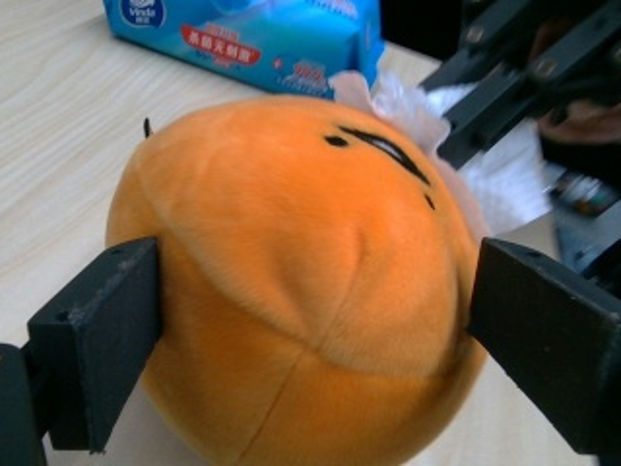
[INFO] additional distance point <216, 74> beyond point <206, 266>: 23.7 centimeters
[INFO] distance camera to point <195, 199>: 8.8 centimeters
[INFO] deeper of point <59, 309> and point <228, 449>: point <228, 449>
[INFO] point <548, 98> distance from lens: 14.3 centimeters
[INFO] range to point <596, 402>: 6.9 centimeters
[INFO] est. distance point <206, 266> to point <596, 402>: 7.0 centimeters
